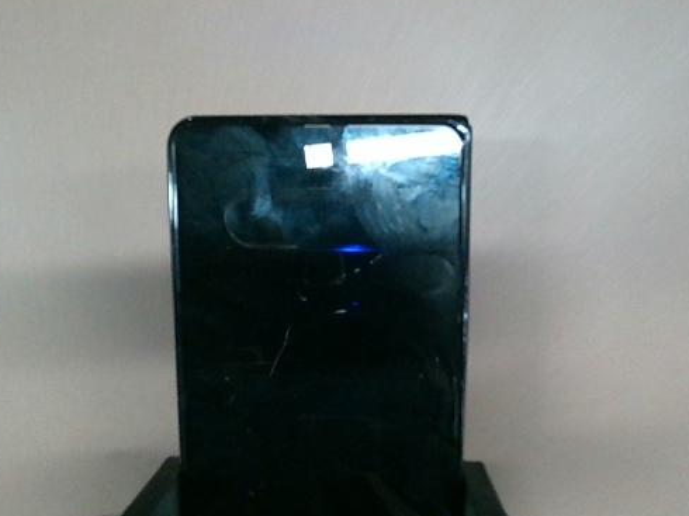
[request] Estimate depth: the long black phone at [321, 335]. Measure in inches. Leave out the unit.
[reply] 4.9
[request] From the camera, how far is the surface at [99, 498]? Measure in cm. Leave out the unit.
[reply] 17.9
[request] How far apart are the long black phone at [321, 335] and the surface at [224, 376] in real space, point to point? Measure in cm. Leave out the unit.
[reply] 2.4
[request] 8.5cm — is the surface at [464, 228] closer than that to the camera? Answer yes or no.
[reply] No
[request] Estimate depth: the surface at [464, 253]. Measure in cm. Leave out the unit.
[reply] 12.2
